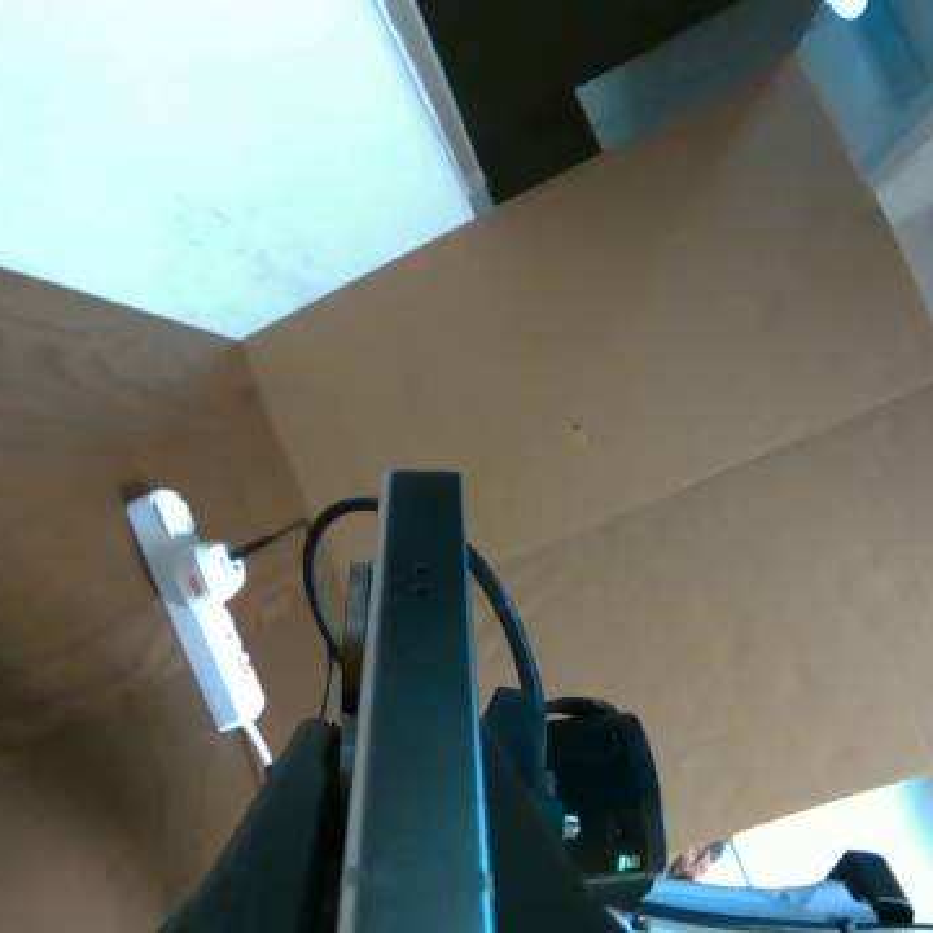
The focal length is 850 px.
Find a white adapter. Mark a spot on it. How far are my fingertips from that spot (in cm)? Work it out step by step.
Where the fingertips would meet: pixel (395, 765), depth ≈ 9.5 cm
White adapter: pixel (198, 574), depth ≈ 67.9 cm
Forward = object depth − fingertip depth = 67.9 − 9.5 = 58.4 cm
Right of the fingertips ≈ -16.5 cm
Down from the fingertips ≈ 5.2 cm
Distance = √(forward² + right² + down²) = √(58.4² + (-16.5)² + 5.2²) = 60.9 cm
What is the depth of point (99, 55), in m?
0.485
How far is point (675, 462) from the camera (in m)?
0.982
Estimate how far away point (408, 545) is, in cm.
9.9
